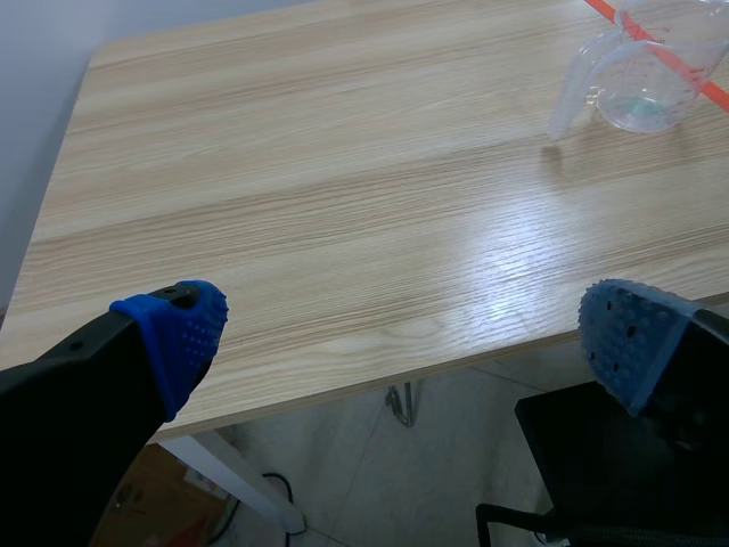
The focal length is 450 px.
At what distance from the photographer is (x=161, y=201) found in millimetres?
415

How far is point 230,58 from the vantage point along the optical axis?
56.3 centimetres

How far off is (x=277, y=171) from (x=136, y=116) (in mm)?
210

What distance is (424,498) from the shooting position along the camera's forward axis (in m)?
0.986

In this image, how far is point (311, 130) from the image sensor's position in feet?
1.502

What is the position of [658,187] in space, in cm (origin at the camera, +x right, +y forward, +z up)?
(24.2, 37.0, 7.9)

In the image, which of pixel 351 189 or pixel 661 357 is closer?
pixel 661 357

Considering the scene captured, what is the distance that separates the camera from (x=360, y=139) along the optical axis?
442mm

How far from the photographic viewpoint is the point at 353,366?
30.0 cm

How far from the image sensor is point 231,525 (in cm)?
100.2

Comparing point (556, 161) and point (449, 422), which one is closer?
point (556, 161)

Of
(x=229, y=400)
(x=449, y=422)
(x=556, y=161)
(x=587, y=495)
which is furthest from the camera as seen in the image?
(x=449, y=422)

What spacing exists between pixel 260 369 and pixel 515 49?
462 mm

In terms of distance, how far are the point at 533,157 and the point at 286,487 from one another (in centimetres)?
92.4

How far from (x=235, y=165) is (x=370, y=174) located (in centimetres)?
13.6

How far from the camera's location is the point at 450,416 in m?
1.085

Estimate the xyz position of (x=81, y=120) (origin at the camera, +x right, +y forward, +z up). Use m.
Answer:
(-0.331, 0.509, 0.187)

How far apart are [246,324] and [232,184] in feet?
0.522

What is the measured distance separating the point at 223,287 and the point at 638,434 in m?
0.456

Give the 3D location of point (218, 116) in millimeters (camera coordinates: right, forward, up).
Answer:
(-165, 488, 182)

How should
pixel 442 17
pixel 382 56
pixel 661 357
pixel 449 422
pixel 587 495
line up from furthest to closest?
pixel 449 422 > pixel 442 17 > pixel 382 56 > pixel 587 495 > pixel 661 357

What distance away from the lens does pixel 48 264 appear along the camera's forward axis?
38.0 centimetres

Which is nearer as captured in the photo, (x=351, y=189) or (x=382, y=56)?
(x=351, y=189)
